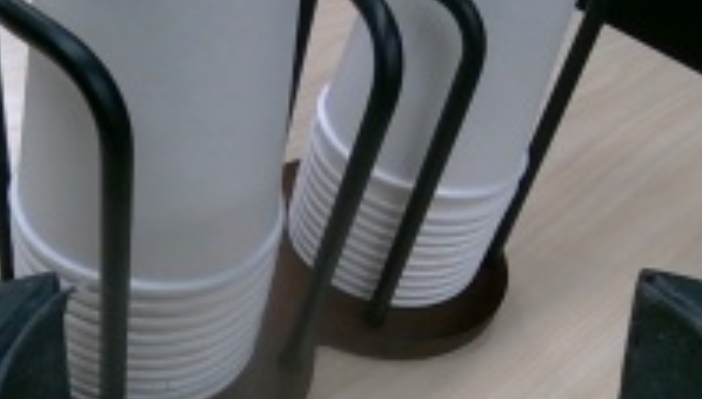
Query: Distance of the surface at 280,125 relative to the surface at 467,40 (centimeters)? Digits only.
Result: 5.4
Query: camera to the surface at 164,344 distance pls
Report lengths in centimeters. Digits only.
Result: 19.5
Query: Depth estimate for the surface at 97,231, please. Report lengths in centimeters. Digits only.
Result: 17.4
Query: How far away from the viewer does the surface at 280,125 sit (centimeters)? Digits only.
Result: 18.8
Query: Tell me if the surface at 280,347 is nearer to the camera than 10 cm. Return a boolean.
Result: false
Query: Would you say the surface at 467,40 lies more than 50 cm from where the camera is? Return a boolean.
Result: false
